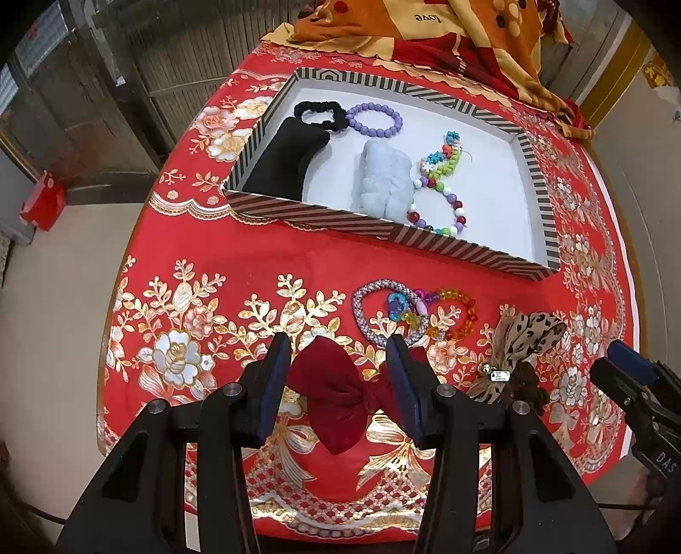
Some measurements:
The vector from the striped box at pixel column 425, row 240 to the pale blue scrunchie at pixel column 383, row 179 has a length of 6.2 centimeters.
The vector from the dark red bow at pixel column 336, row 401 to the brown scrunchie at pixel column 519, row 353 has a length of 15.9 centimeters.
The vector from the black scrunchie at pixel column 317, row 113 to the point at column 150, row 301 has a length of 28.3 centimeters.
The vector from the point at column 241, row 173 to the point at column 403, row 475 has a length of 30.5 centimeters.
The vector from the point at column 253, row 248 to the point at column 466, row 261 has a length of 19.8 centimeters.
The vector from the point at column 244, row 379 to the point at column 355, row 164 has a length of 23.4 centimeters.
